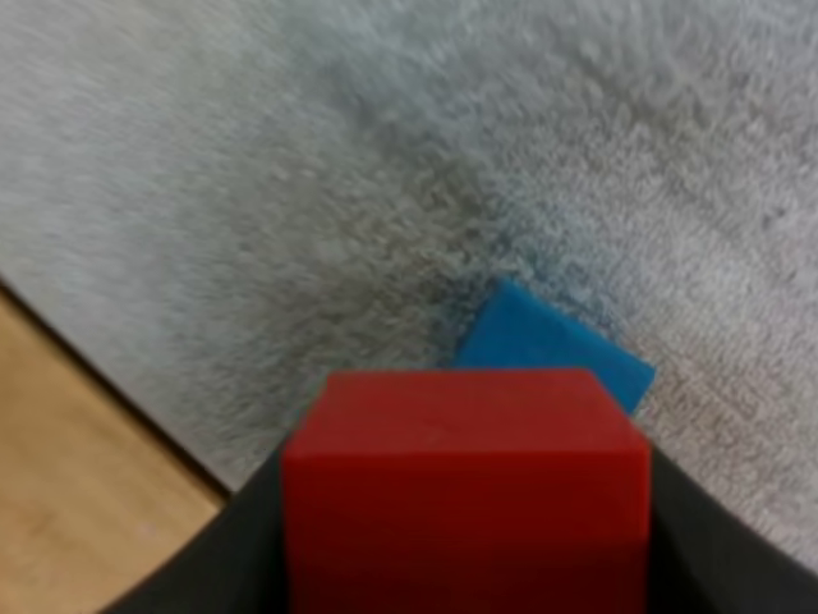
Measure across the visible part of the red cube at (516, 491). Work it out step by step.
Physical size ≈ 4.2 cm
Opposite edges: (284, 491), (649, 491)
Apparent size = 649 - 284 = 365 px
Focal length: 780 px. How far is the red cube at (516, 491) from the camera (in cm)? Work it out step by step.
Distance = focal length × physical size / apparent size = 780 × 4.2 / 365 = 9.0 cm
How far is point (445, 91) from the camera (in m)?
0.211
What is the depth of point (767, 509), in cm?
21.5
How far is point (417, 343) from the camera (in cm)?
21.7
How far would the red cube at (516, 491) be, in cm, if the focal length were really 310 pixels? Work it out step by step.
Distance = focal length × physical size / apparent size = 310 × 4.2 / 365 = 3.6 cm
